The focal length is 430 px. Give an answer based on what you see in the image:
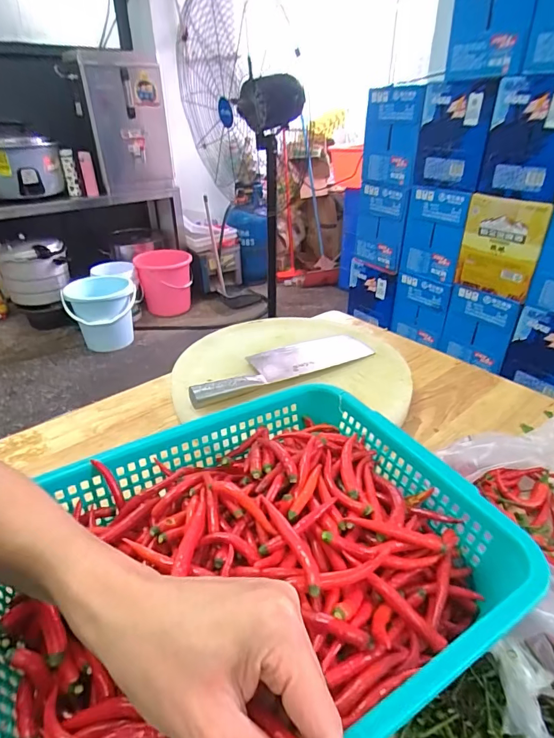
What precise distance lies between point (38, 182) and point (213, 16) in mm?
1427

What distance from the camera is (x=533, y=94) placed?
3.463ft

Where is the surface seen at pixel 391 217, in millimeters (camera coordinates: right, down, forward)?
(410, -542, 1528)

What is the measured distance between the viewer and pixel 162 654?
0.635ft

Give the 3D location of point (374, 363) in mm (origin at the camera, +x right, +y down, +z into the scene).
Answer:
(158, -8, 689)

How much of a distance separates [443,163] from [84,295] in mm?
1796

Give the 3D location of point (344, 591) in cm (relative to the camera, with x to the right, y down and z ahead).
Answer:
(4.8, 15.9, 30.5)

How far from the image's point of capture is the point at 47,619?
0.963ft

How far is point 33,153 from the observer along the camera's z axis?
82.32 inches

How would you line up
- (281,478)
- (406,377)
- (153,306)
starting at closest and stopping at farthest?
(281,478) → (406,377) → (153,306)

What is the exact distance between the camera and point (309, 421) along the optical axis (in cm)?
49.8

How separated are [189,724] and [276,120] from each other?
1.46m

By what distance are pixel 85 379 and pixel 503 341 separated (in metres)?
1.86

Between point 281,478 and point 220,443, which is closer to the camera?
point 281,478

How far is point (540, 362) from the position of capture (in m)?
1.27

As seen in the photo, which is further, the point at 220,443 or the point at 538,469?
the point at 538,469

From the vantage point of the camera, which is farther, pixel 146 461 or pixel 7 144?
pixel 7 144

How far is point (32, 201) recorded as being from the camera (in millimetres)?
2260

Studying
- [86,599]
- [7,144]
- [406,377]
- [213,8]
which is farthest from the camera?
[7,144]

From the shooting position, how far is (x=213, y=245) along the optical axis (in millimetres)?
2674

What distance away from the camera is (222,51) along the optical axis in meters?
1.38

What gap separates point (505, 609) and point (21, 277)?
2680 mm

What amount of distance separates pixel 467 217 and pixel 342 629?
1.29 m
